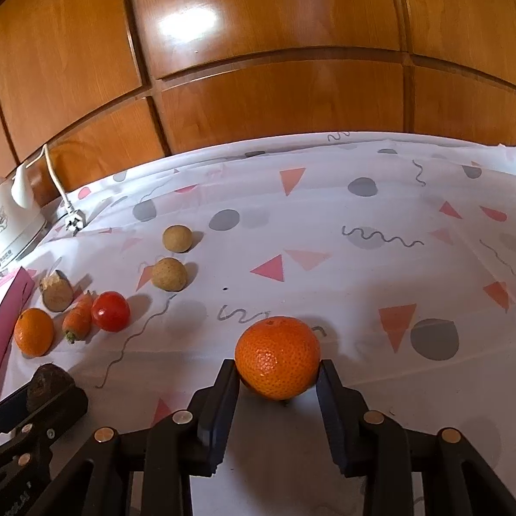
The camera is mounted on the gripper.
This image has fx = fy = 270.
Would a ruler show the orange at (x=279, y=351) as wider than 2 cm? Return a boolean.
true
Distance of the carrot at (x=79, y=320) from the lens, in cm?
15.9 cm
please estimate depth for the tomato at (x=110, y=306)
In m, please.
0.157 m
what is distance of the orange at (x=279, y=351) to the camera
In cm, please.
10.7 cm
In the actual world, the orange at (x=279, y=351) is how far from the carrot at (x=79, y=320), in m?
0.157 m
